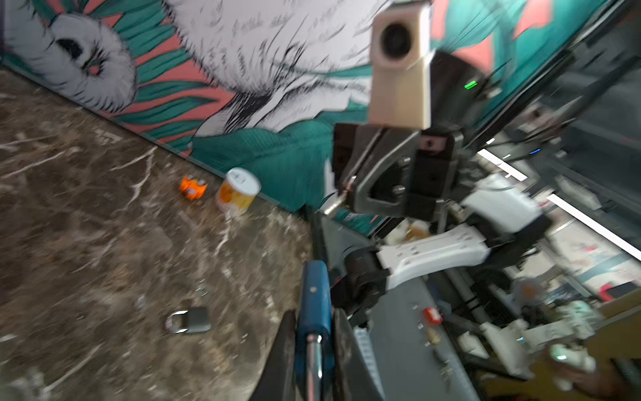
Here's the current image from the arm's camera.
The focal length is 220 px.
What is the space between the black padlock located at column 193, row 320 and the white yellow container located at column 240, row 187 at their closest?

7.7 in

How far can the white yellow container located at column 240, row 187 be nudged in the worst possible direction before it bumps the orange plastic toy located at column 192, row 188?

0.9 in

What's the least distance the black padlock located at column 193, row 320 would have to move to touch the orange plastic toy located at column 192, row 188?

7.6 in

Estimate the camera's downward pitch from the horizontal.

25°

